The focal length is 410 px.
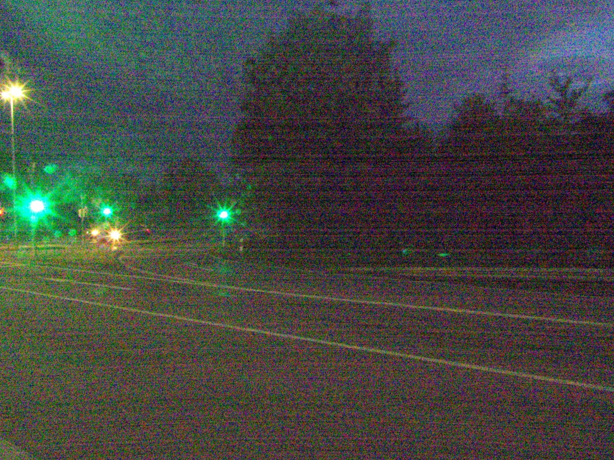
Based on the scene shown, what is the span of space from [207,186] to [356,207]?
54788 mm

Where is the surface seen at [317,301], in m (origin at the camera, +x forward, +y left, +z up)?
(9.04, -0.23, -1.52)

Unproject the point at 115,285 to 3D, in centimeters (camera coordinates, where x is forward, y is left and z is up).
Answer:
(1108, 520, -146)

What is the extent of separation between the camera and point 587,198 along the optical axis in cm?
1442

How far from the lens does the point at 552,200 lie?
1627 cm

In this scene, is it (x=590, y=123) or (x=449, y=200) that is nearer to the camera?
(x=590, y=123)

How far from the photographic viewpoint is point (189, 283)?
11955 mm

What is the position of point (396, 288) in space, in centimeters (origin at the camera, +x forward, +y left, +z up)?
(1115, -245, -154)

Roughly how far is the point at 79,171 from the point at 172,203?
1363 cm

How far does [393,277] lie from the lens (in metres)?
14.3

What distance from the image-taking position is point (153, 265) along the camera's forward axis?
57.3ft

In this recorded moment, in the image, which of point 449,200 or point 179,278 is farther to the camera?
point 449,200

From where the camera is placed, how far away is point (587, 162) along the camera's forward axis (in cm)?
1483

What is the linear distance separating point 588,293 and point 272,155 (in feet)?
66.6

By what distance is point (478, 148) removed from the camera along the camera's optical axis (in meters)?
17.1

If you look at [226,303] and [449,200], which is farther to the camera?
[449,200]

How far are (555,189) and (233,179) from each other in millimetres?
17153

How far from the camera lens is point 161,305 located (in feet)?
27.1

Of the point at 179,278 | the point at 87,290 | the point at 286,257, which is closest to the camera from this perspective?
the point at 87,290

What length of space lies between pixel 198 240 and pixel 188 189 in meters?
32.7

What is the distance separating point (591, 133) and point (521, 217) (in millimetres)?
3533

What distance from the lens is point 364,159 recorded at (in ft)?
72.3

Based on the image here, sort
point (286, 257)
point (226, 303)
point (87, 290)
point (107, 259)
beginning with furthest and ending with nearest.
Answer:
point (286, 257)
point (107, 259)
point (87, 290)
point (226, 303)
